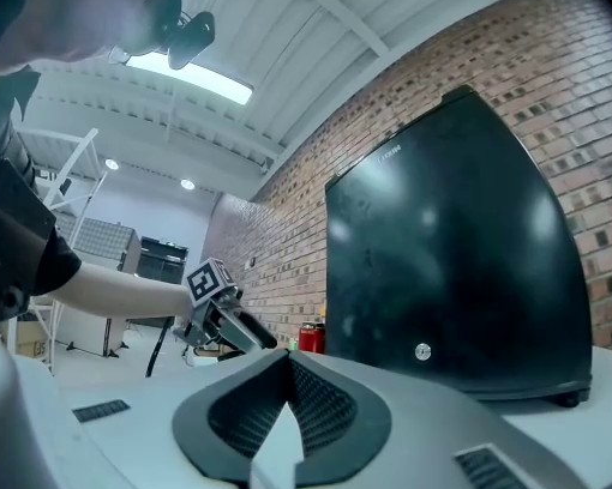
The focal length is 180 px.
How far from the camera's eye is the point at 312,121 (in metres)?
1.626

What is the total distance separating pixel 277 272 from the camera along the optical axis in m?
1.338

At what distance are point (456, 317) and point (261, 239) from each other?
173.8 cm

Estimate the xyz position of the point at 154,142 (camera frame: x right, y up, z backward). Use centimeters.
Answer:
(-179.3, 128.9, -163.0)

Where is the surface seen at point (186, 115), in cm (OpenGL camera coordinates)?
(-126.6, 144.4, -153.3)

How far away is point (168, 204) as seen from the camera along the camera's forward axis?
497.3 cm

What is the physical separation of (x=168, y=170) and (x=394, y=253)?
9.599ft

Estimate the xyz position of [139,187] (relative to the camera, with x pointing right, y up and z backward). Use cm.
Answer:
(-527.7, 196.6, -442.0)

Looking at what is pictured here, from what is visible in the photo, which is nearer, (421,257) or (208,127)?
(421,257)

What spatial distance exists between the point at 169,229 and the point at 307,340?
20.895 feet

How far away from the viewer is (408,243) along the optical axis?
25.7 centimetres

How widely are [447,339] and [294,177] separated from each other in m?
1.603

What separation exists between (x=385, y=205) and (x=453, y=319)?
21.0 cm

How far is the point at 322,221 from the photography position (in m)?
1.096

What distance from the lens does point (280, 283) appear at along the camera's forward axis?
127.0 centimetres

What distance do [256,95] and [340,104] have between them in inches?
36.30

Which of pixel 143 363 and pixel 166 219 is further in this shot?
pixel 166 219

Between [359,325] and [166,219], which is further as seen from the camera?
[166,219]

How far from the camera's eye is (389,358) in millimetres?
221

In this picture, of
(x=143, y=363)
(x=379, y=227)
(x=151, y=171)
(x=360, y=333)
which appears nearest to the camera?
(x=360, y=333)

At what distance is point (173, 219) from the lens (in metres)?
5.032

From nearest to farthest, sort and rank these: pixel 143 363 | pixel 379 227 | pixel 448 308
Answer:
1. pixel 448 308
2. pixel 379 227
3. pixel 143 363

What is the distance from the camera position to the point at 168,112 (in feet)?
4.537
